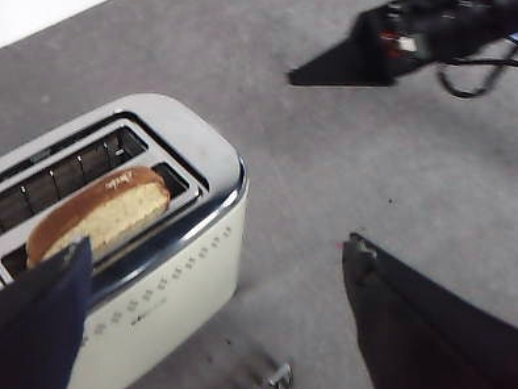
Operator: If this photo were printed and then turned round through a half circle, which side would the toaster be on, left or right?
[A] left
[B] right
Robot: [B] right
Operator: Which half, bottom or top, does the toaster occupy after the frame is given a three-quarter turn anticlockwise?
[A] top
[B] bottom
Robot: [A] top
